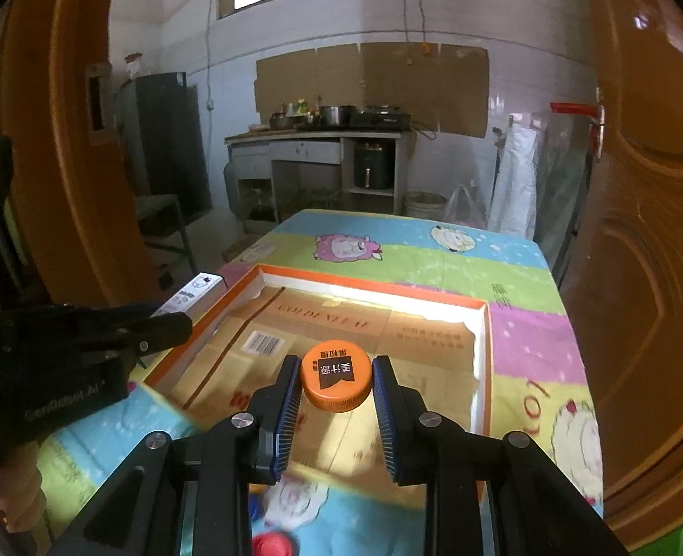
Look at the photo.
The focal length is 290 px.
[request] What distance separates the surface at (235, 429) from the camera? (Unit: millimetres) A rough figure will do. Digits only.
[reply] 67
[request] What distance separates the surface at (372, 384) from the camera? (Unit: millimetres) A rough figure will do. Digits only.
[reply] 113
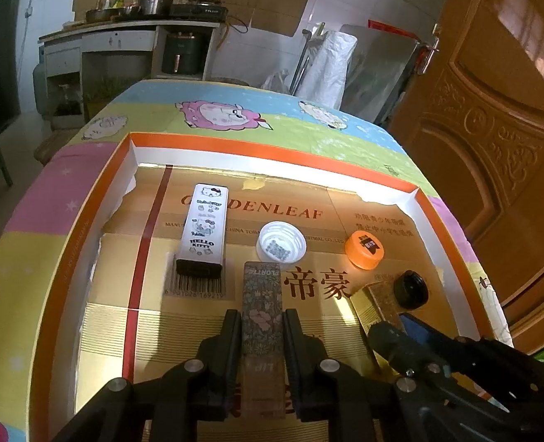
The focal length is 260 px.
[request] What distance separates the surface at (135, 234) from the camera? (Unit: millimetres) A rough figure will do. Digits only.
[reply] 145
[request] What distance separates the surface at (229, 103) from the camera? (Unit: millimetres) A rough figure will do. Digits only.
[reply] 358
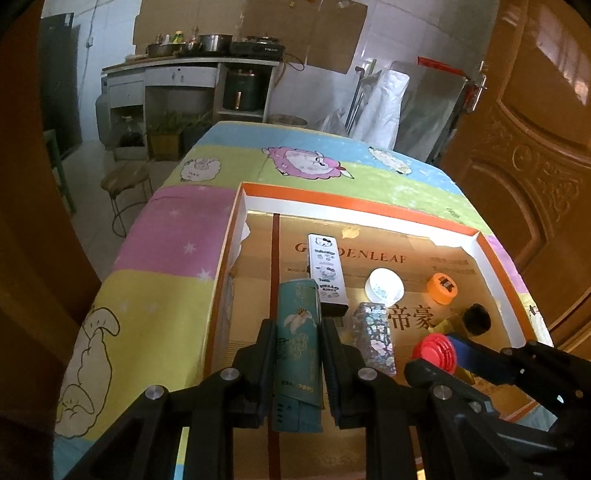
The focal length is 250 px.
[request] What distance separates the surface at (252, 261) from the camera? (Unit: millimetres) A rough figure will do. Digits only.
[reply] 192
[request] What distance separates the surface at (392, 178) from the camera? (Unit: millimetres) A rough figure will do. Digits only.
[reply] 383
